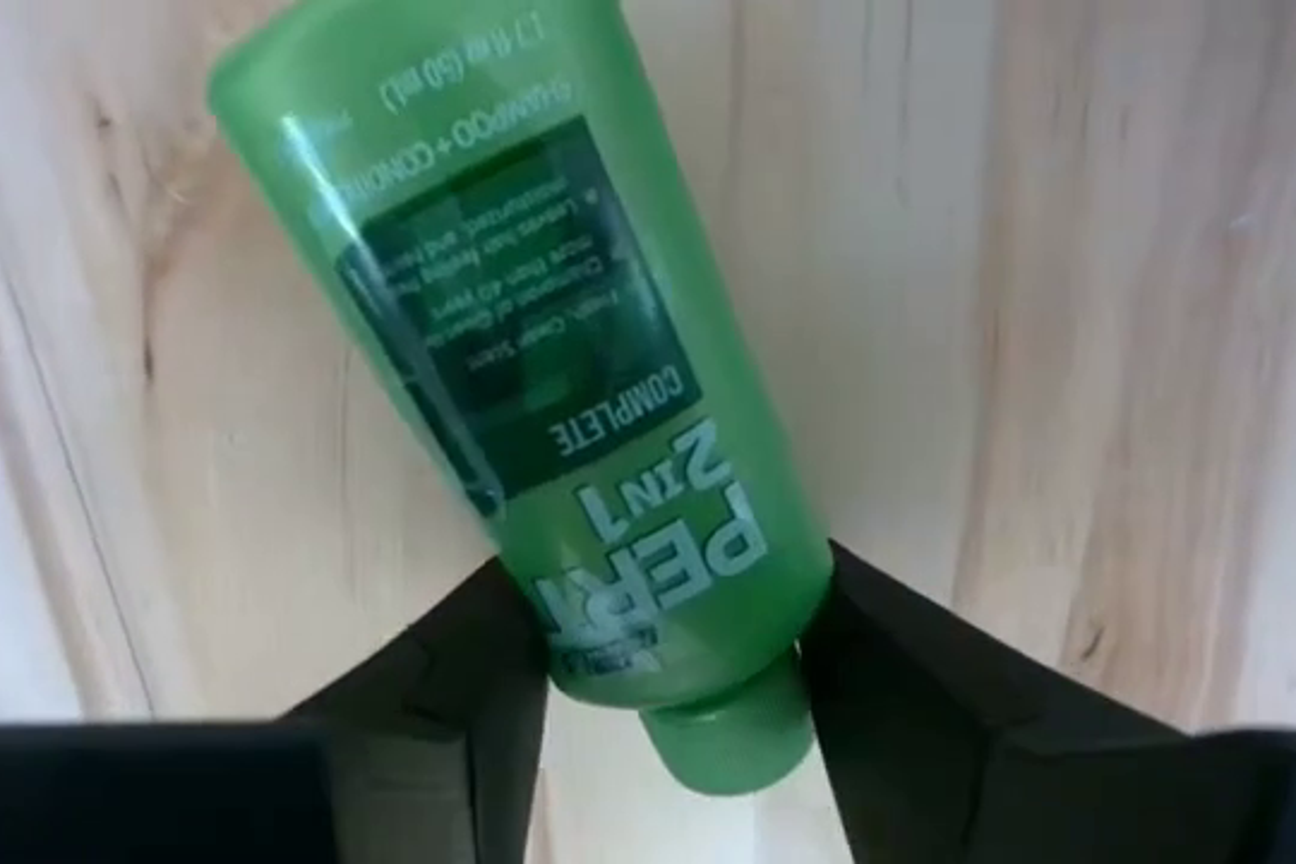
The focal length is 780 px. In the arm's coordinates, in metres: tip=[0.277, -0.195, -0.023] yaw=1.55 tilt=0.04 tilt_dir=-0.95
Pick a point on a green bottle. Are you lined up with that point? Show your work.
Green bottle: at (442, 123)
Where the gripper would land: (679, 567)
Offset right in the picture ~ -0.023 m
Offset up in the picture ~ 0.059 m
Picture right, in the arm's axes = (cos(yaw), sin(yaw)) = (cos(1.55), sin(1.55)) = (0.021, 1.000)
Picture up, in the arm's axes = (-sin(yaw), cos(yaw)) = (-1.000, 0.021)
Move = offset right * picture right + offset up * picture up = -0.023 * (0.021, 1.000) + 0.059 * (-1.000, 0.021) = (-0.059, -0.022) m
New position = tip + move = (0.277, -0.195) + (-0.059, -0.022) = (0.218, -0.217) m
Length of the move = sqrt((-0.059)**2 + (-0.022)**2) = 0.063 m
Lined up (within 0.02 m)? 0.063 >= 0.02, so no
